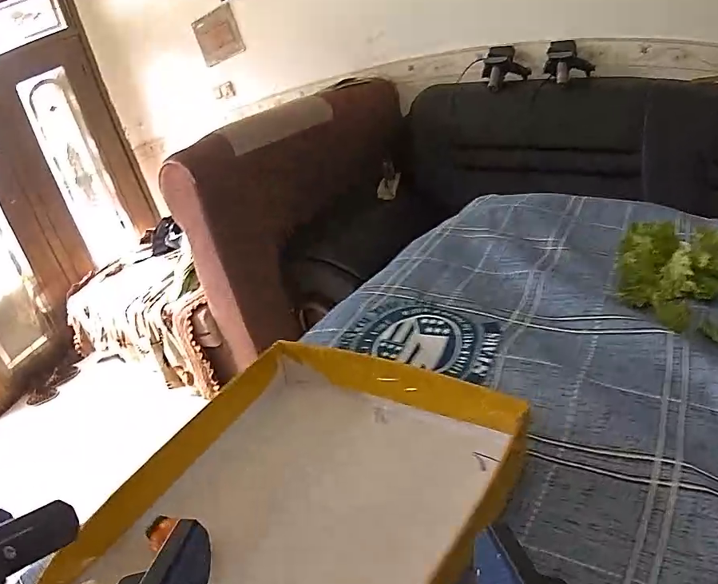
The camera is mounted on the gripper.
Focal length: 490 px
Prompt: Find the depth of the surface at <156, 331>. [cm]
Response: 180.2

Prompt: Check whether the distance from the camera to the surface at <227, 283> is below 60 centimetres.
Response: no

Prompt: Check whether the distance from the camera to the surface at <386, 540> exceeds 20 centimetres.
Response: yes

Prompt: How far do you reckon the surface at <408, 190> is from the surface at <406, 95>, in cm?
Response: 49.9

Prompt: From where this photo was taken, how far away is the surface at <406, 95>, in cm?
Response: 186.5

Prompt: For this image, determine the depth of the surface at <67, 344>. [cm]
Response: 273.5

